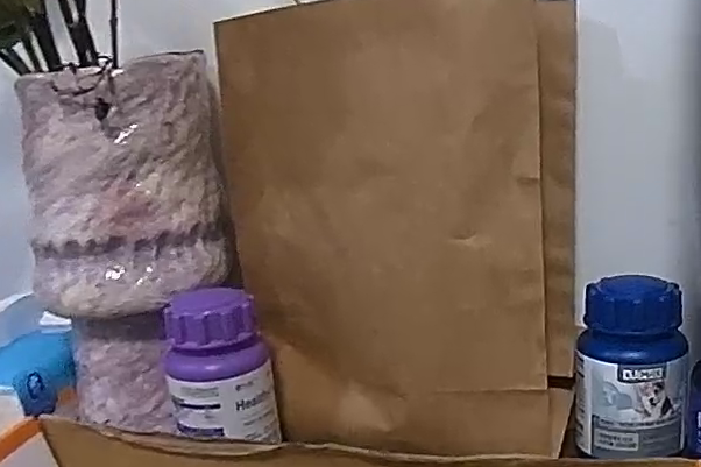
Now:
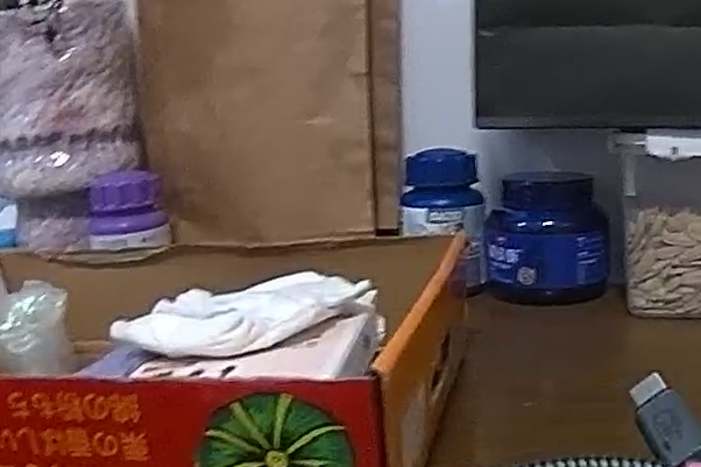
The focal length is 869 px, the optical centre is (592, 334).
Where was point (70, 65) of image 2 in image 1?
[130, 148]
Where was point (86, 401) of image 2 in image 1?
out of view
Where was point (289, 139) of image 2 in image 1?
[432, 265]
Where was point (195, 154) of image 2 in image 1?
[301, 269]
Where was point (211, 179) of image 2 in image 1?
[324, 305]
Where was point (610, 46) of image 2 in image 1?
out of view
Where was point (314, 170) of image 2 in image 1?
[468, 308]
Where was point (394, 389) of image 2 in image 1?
out of view
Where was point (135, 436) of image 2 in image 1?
out of view
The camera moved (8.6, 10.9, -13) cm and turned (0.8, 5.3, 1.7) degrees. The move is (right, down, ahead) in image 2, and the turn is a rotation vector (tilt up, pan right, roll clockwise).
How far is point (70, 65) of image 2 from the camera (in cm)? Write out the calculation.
Same point in image 1: (130, 148)
Lens distortion: too large to triangulate
Estimated depth ≈ 53.0 cm
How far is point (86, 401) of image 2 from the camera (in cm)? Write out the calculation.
Same point in image 1: out of view, so can't triangulate
Estimated depth ≈ 26.2 cm
